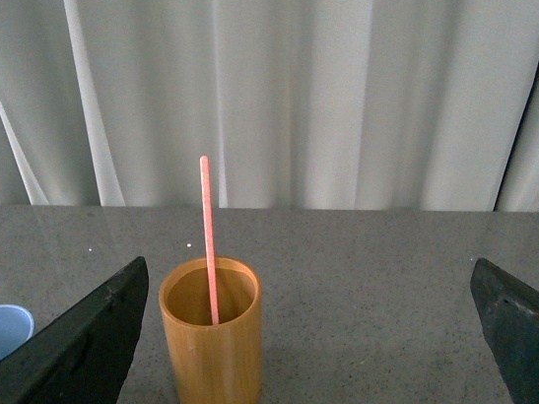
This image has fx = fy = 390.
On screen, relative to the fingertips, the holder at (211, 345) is lower.
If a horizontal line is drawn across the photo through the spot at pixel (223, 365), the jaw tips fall above it.
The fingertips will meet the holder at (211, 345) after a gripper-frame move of 2.0 in left, 7.0 in down and 4.4 in forward.
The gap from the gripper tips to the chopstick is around 9.4 in.
